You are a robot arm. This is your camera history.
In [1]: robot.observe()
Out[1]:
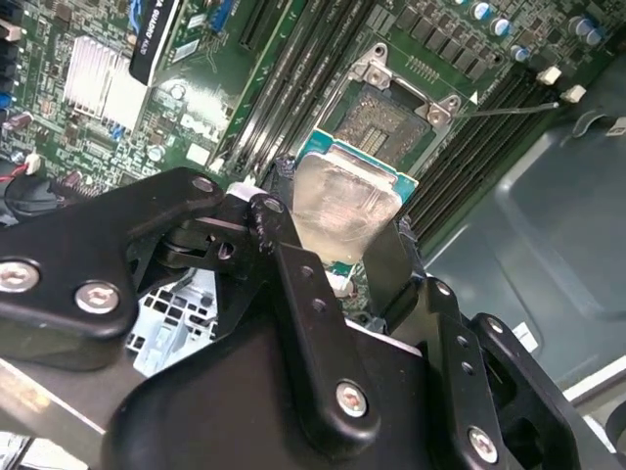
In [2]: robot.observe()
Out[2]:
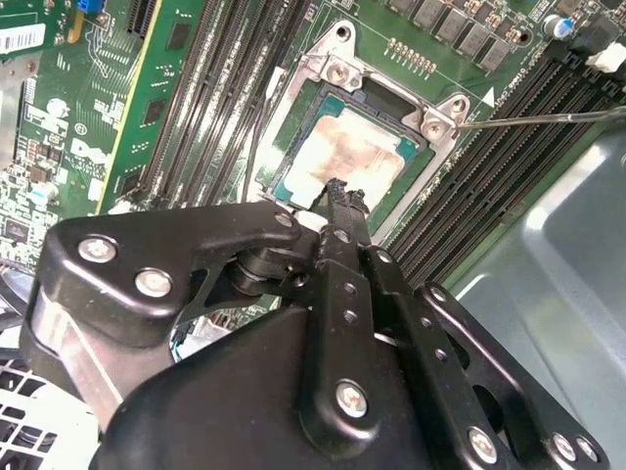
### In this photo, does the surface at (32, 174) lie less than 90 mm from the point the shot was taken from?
nope

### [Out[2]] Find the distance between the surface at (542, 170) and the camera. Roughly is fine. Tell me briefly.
174 mm from the camera.

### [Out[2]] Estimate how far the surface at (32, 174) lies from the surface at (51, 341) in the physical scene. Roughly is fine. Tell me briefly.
Estimated: 144 mm.

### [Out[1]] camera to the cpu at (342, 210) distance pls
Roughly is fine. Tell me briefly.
Roughly 147 mm from the viewpoint.

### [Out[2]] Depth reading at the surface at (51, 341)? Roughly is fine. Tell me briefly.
The depth is 69 mm.

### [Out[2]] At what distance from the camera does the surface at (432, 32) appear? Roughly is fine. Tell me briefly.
146 mm or so.

